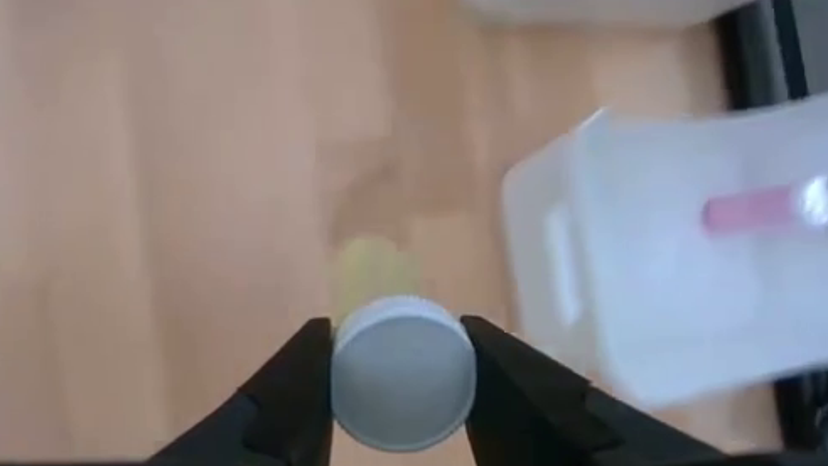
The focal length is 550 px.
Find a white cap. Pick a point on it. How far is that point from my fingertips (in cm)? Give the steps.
Where the fingertips would meet: pixel (397, 353), depth ≈ 10.9 cm
White cap: pixel (403, 362), depth ≈ 9.1 cm
Ahead = object depth - fingertip depth = 9.1 - 10.9 = -1.8 cm
Right of the fingertips ≈ -0.1 cm
Down from the fingertips ≈ -0.1 cm
Distance = sqrt(ahead^2 + right^2 + down^2) = sqrt((-1.8)^2 + (-0.1)^2 + (-0.1)^2) = 1.8 cm
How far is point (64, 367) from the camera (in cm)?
26.3
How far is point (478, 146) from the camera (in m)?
0.33
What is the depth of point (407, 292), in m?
0.31
